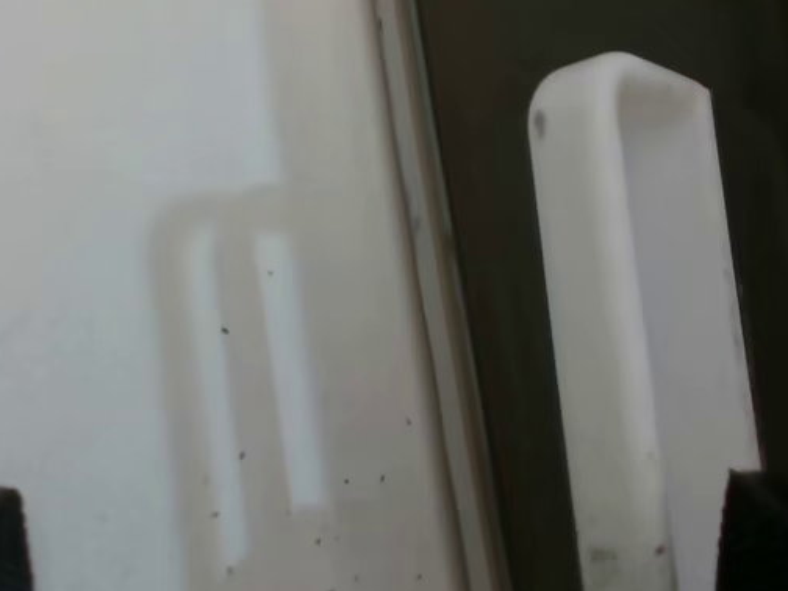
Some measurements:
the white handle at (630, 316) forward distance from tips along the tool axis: 12 millimeters
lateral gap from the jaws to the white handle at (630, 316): Right by 33 millimeters
